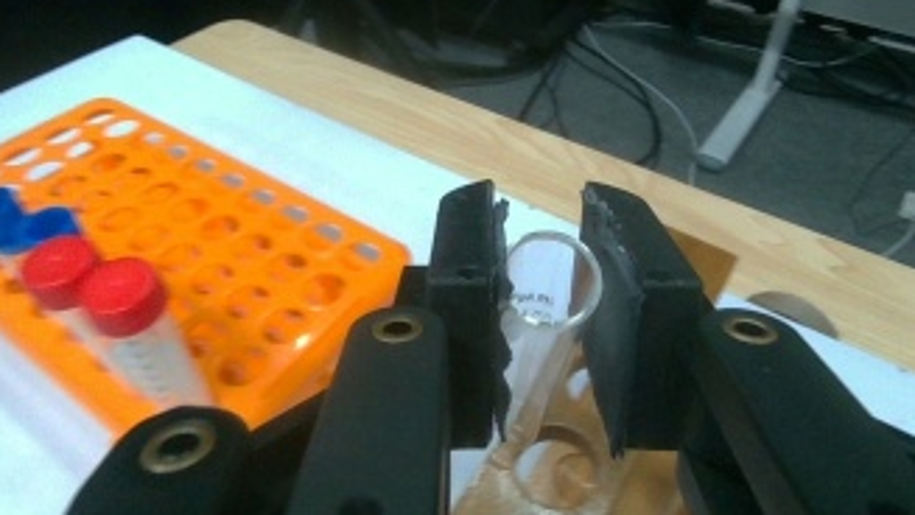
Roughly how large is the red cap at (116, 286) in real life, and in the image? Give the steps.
True size ~ 2.1 cm
Endpoints: (102, 264), (142, 328)
Apparent size = sqrt((142 - 102)**2 + (328 - 264)**2) = 75 px
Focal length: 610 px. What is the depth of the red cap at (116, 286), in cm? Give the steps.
Distance = focal length * true size / apparent size = 610 * 2.1 / 75 = 17.1 cm
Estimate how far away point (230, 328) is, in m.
0.241
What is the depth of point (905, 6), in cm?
131.0
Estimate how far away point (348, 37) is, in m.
1.595
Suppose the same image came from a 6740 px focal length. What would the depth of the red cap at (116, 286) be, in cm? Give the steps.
Distance = focal length * true size / apparent size = 6740 * 2.1 / 75 = 188.7 cm
